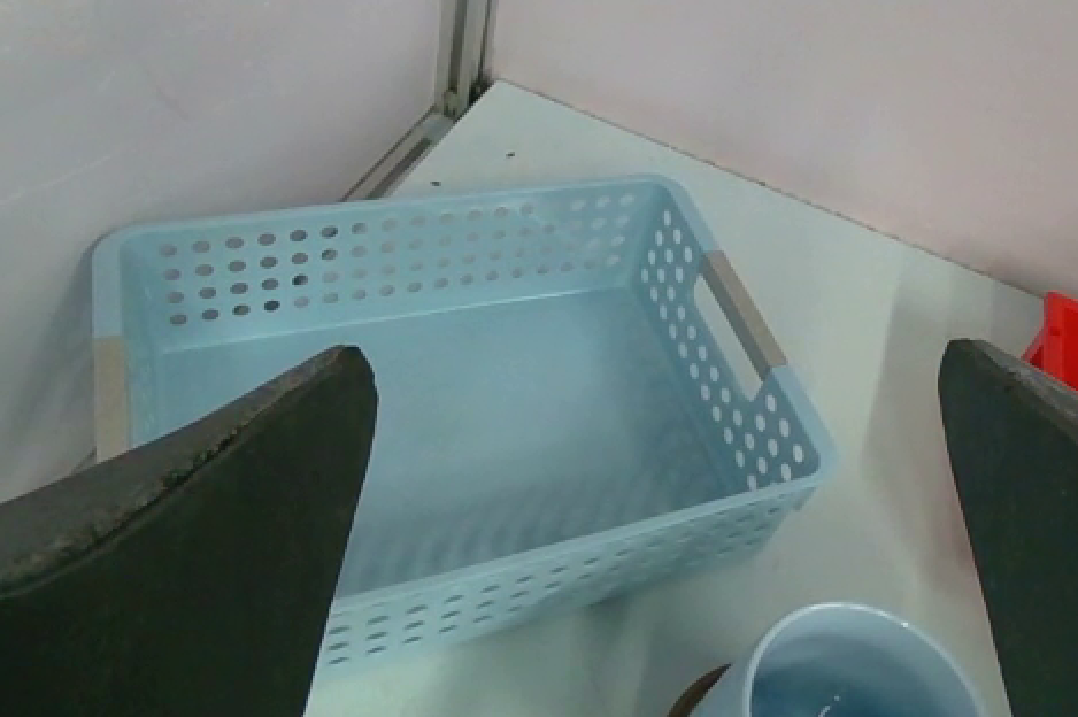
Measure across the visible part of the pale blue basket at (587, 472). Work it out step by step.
True span ≈ 22.4 cm
Edges: (439, 196), (485, 633)
Span in the image = √((485 - 439)² + (633 - 196)²) = 439 px
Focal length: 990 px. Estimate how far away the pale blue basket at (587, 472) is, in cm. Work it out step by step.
Depth = focal length × true span / span in the image = 990 × 22.4 / 439 = 50.5 cm
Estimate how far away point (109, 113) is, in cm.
42.8
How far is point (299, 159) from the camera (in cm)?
60.3
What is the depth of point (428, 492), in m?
0.49
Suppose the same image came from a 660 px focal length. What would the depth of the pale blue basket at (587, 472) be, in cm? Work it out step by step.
Depth = focal length × true span / span in the image = 660 × 22.4 / 439 = 33.7 cm
